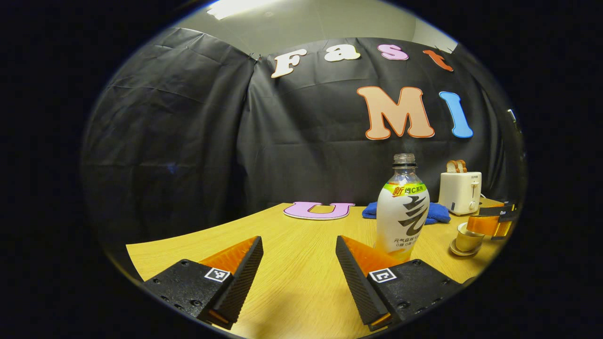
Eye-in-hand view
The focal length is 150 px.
**Question:** Which one is farther, camera-wise: pixel (x=327, y=195) or pixel (x=320, y=209)?
**Answer:** Farther: pixel (x=327, y=195)

**Question:** If I'm looking through this camera, how far away is pixel (x=332, y=203)?
**Answer:** That's 80.3 cm.

**Question:** Estimate, in the real 3D scene, the distance from pixel (x=316, y=180) to pixel (x=327, y=195).
**Answer:** 10.8 cm

**Question:** Estimate the real-world distance between pixel (x=320, y=209) and pixel (x=380, y=147).
**Answer:** They're about 45.9 cm apart.

**Question:** How far from pixel (x=346, y=173) is pixel (x=332, y=203)?
**Answer:** 20.0 cm or so.

**Question:** From this vantage point, how far off is pixel (x=316, y=180)?
**Answer:** Roughly 82.7 cm from the viewpoint.

**Question:** From this vantage point, how far off is pixel (x=380, y=147)?
**Answer:** Pixel (x=380, y=147) sits about 67.0 cm away.

**Question:** How far is pixel (x=234, y=171) from me, looking through this camera?
**Answer:** 86.7 cm from the camera.

